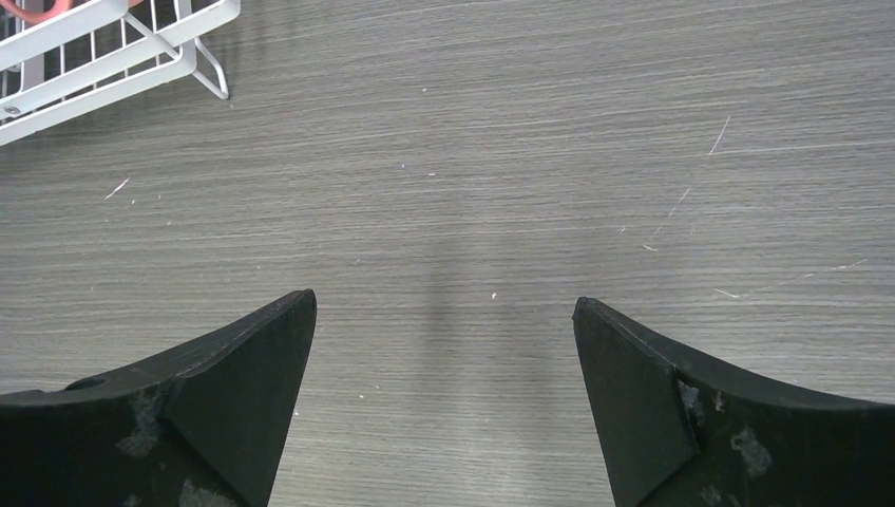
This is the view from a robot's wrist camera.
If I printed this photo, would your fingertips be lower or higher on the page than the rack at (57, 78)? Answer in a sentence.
In the photo, the fingertips appear lower than the rack at (57, 78).

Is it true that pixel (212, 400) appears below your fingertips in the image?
Yes.

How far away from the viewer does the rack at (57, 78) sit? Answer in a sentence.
It's roughly 29.8 cm from the lens.

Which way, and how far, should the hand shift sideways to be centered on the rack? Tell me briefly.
25.7 cm to the left, approximately.

